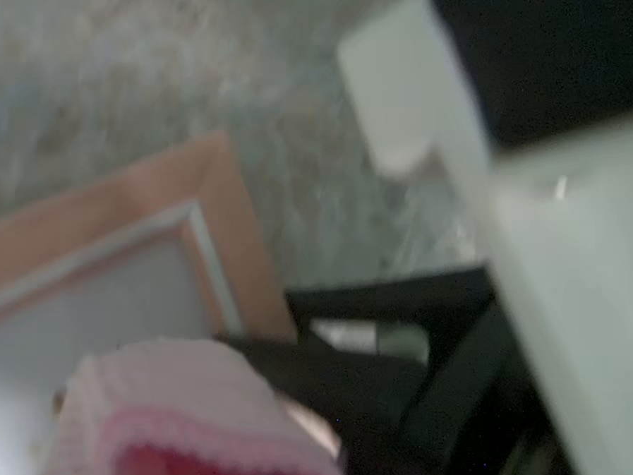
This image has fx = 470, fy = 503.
the point at <8, 390> camera range: 0.13 metres
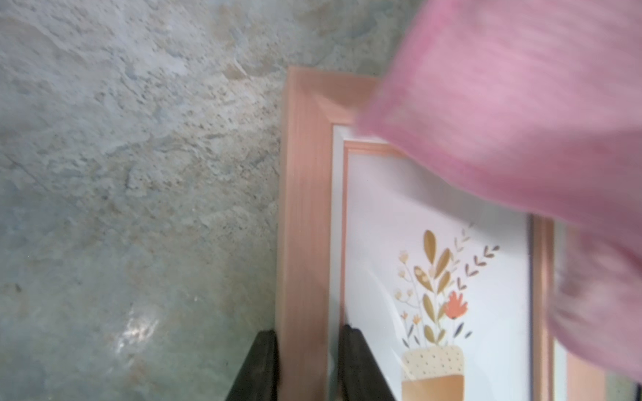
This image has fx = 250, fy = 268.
the point at <214, 328> camera range: 0.09 metres
